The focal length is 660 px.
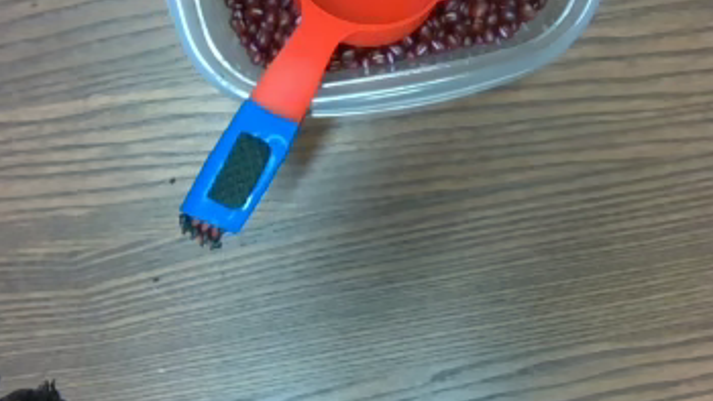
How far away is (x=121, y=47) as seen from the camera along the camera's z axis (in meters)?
0.314

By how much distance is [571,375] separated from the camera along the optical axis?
1.122 ft

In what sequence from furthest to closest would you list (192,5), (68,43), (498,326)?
1. (498,326)
2. (68,43)
3. (192,5)

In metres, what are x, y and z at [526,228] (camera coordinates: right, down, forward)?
(0.085, 0.014, 0.327)

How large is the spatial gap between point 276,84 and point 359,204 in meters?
0.104

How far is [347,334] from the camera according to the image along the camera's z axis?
1.116 ft

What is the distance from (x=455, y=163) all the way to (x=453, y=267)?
53 mm

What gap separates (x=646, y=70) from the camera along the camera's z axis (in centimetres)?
30.9

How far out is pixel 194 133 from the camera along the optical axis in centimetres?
32.1

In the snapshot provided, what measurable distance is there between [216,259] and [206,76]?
119mm

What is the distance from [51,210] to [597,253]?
27.1 centimetres

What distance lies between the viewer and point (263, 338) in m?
0.342

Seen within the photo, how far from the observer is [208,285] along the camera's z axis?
337 mm

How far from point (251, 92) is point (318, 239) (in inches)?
4.37

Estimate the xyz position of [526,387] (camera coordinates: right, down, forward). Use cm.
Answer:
(8.9, 9.8, 34.4)

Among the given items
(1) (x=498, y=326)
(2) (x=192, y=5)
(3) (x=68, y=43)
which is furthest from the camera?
(1) (x=498, y=326)

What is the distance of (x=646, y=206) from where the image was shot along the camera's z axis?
323 millimetres

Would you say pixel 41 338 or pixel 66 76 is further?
pixel 41 338

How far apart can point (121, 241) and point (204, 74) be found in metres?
0.127

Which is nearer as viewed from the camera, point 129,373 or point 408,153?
point 408,153

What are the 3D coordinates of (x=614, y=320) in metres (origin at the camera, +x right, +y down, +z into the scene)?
(0.133, 0.062, 0.335)

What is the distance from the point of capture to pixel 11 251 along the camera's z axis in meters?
0.336

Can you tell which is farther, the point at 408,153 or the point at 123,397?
the point at 123,397
